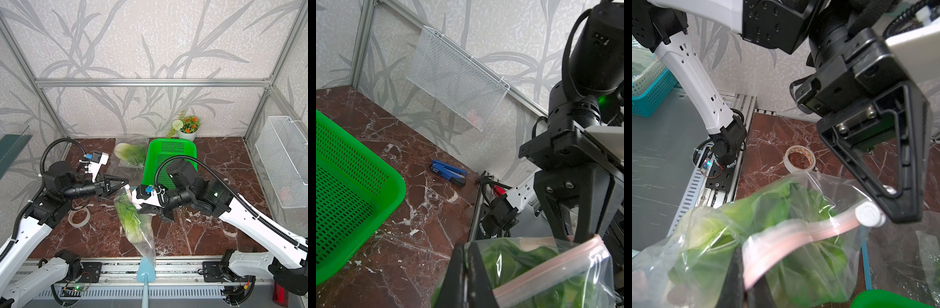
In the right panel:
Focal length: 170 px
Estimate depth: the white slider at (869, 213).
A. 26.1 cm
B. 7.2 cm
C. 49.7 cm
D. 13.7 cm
D
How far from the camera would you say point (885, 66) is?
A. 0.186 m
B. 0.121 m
B
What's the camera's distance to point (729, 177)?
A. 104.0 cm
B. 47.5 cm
B
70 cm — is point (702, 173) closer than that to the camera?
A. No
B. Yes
B
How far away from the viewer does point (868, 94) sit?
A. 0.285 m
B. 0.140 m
B
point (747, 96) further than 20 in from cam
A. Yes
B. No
A
